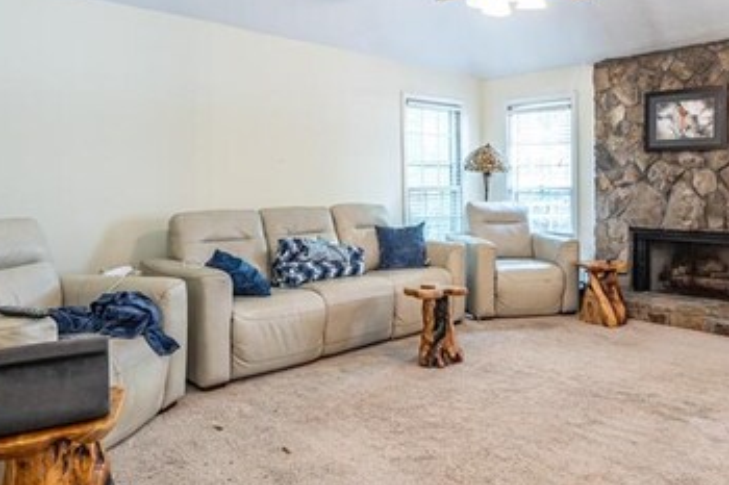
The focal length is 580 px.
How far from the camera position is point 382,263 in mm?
4740

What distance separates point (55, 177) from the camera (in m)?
3.81

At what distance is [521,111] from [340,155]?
6.80 ft

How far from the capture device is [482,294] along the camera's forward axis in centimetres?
475

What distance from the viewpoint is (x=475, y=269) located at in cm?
476

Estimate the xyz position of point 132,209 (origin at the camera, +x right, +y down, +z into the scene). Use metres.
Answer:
(-1.53, -0.25, 4.12)

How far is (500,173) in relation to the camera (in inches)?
239

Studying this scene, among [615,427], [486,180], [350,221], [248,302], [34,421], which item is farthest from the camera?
[486,180]

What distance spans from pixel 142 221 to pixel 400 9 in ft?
8.37

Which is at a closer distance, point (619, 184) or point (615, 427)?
point (615, 427)

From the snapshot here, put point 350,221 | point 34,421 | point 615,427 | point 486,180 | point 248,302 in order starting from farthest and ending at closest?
point 486,180
point 350,221
point 248,302
point 615,427
point 34,421

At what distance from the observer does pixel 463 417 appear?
2.91m

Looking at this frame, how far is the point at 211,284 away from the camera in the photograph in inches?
133

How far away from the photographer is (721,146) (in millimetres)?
4312

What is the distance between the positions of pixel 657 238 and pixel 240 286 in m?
3.53

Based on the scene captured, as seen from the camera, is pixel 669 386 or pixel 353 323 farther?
pixel 353 323

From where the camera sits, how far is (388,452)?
2.60m

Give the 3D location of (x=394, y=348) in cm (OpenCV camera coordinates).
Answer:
(23, 72, 412)

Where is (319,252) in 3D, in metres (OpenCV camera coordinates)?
(-0.29, 0.06, 4.24)

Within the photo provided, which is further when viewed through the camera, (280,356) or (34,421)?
(280,356)

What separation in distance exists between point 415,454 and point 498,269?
8.36ft

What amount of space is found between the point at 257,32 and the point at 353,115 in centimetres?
109

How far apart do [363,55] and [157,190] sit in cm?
214
